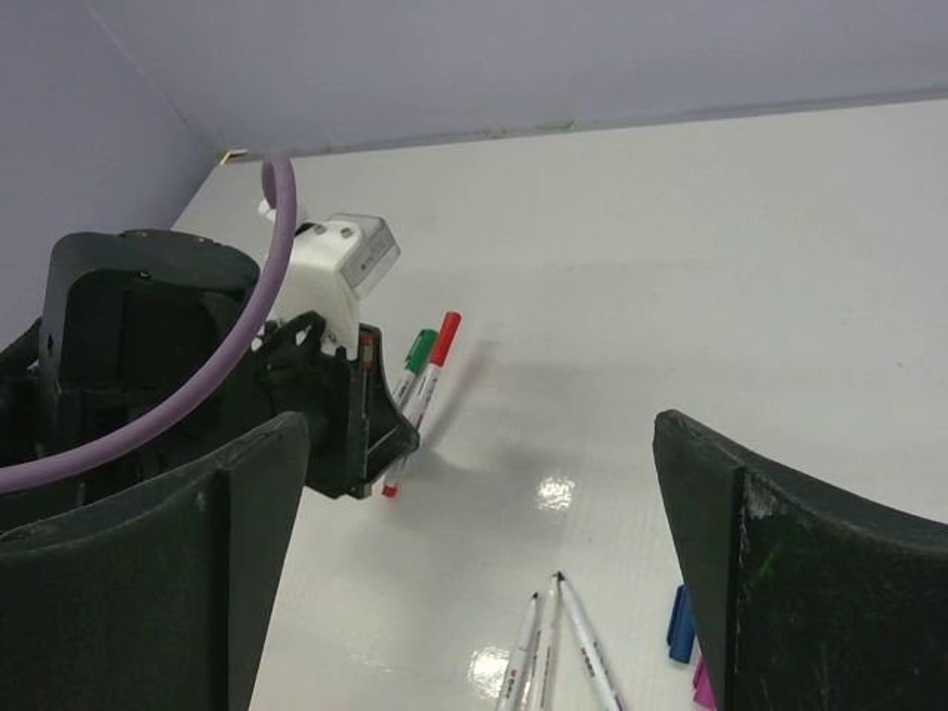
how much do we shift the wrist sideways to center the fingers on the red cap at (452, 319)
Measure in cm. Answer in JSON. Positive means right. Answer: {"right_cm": -2.3}
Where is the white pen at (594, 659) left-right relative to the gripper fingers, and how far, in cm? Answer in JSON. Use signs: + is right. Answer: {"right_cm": 6.1}
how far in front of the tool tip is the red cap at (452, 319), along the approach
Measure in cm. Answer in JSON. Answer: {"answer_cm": 23.4}
